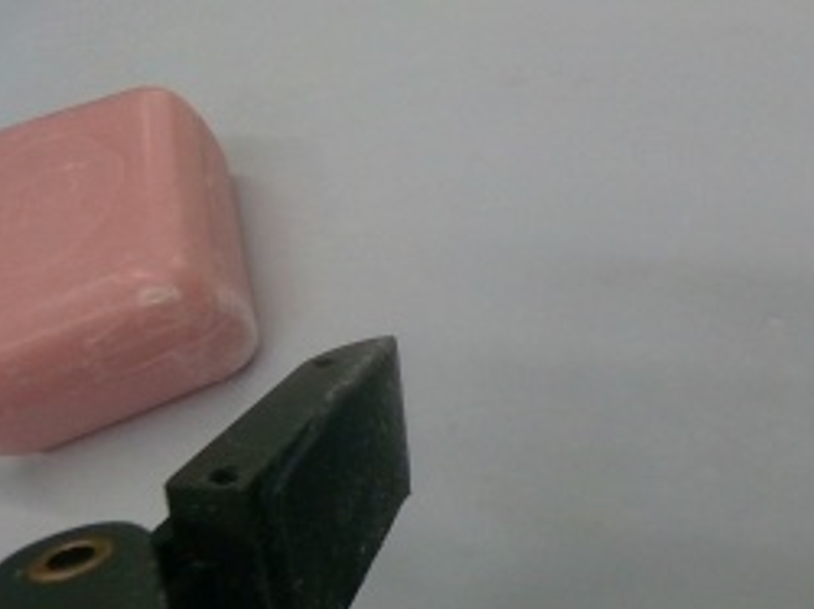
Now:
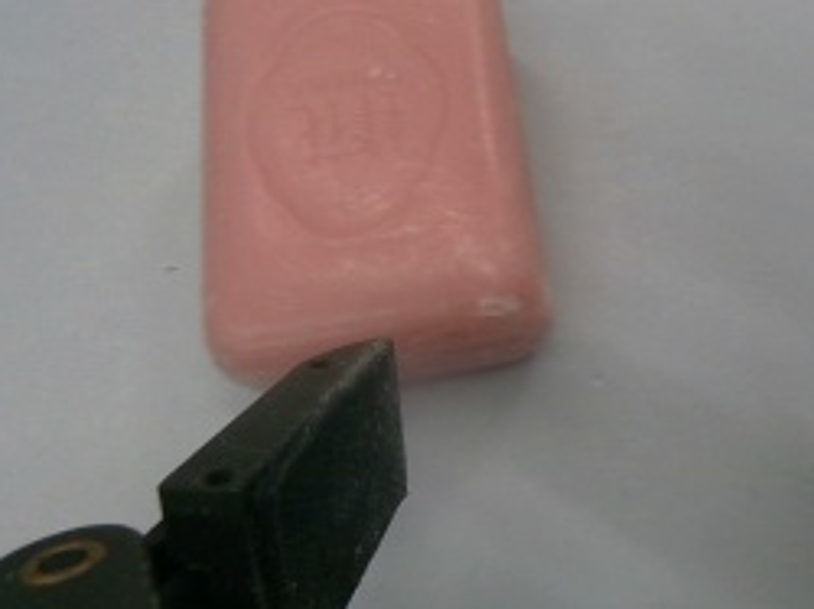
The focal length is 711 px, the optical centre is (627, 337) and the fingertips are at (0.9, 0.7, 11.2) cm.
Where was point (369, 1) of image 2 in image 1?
[75, 128]
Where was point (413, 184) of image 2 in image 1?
[92, 229]
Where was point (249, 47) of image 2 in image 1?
out of view
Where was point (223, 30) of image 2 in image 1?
out of view
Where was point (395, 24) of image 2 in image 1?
[94, 136]
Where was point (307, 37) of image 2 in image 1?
[19, 160]
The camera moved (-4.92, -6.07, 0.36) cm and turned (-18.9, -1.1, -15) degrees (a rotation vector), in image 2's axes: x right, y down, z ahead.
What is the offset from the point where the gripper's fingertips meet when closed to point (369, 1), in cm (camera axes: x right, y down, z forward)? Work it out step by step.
Match in image 1: (75, 128)
Lens distortion: small
Without the rotation = (75, 128) rotated by (18.9, 1.1, 15) degrees = (102, -334)
Disparity in y = -334 - 1 = -335 px
Pixels from centre = -334 - 337 = -671 px
Depth = (focal length * move down - pixels from centre * move ahead) / disparity = (711 * (-6.07) - (-671) * 0.36) / (-335) = (-4315.77 - (-241.56)) / (-335) = -4074.21 / (-335) = 12.2 cm
Right of the camera = (x - centre x) * depth / focal length = (369 - 627) * 12.2 / 711 = -4.4 cm
Down from the camera = (y - centre y) * depth / focal length = (1 - 337) * 12.2 / 711 = -5.8 cm
From the fingertips = (right, down, depth) - fingertips = (-4.4, -5.8, 12.2) - (0.9, 0.7, 11.2) = (-5.3, -6.5, 1.0) cm
Between the fingers? no
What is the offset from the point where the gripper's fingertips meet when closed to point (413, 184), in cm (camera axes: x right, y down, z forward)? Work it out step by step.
Match in image 1: (92, 229)
Lens distortion: small
Without the rotation = (92, 229) rotated by (18.9, 1.1, 15) degrees = (119, -189)
Disparity in y = -189 - 184 = -373 px
Pixels from centre = -189 - 337 = -526 px
Depth = (focal length * move down - pixels from centre * move ahead) / disparity = (711 * (-6.07) - (-526) * 0.36) / (-373) = (-4315.77 - (-189.36)) / (-373) = -4126.41 / (-373) = 11.1 cm
Right of the camera = (x - centre x) * depth / focal length = (413 - 627) * 11.1 / 711 = -3.3 cm
Down from the camera = (y - centre y) * depth / focal length = (184 - 337) * 11.1 / 711 = -2.4 cm
From the fingertips = (right, down, depth) - fingertips = (-3.3, -2.4, 11.1) - (0.9, 0.7, 11.2) = (-4.2, -3.1, -0.1) cm
Between the fingers? no
